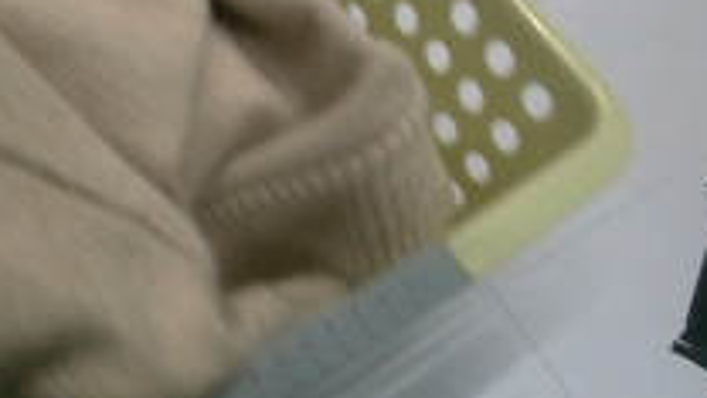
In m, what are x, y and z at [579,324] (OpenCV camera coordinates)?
(0.072, 0.041, 0.245)

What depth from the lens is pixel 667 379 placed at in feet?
0.805

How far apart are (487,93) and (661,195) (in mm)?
116

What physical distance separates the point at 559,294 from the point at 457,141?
6.9 centimetres

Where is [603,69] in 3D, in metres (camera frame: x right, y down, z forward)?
(0.098, -0.051, 0.309)

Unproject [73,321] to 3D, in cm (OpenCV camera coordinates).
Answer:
(-4.2, 1.8, 10.5)

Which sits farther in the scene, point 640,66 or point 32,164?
point 640,66

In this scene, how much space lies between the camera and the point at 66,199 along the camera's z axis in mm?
116

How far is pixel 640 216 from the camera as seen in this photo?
10.89 inches

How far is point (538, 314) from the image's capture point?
24.1 centimetres

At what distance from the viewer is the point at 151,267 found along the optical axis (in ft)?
0.382

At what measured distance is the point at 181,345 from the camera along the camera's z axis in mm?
112

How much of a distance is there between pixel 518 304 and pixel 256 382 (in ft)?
0.456

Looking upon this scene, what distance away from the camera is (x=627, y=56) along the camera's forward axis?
12.49 inches

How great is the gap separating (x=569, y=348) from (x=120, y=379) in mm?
169

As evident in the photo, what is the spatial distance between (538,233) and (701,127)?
0.615 ft

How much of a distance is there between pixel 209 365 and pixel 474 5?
12.4 centimetres

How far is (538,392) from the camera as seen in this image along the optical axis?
22.7 cm

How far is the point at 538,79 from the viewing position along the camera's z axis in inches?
7.46
